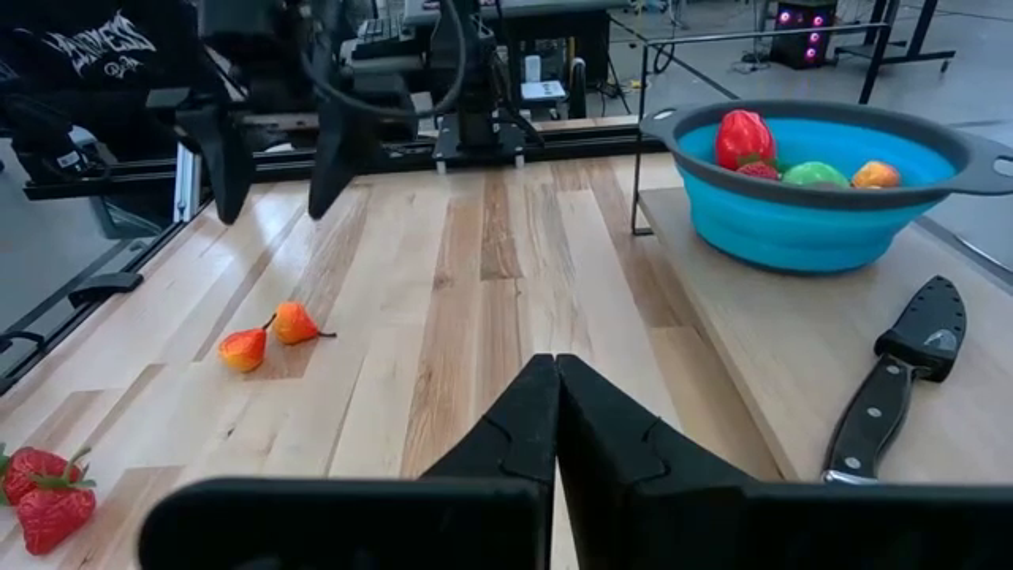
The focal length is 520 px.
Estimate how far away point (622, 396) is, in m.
0.08
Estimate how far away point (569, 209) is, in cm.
58.4
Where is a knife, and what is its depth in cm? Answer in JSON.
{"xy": [915, 347], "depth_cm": 27.9}
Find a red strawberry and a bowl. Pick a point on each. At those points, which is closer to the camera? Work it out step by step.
Red strawberry: pixel (54, 509), depth ≈ 27.9 cm
Bowl: pixel (785, 227), depth ≈ 32.8 cm
Depths: 27.9 < 32.8
Closer to the camera: red strawberry
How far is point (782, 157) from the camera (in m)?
0.45
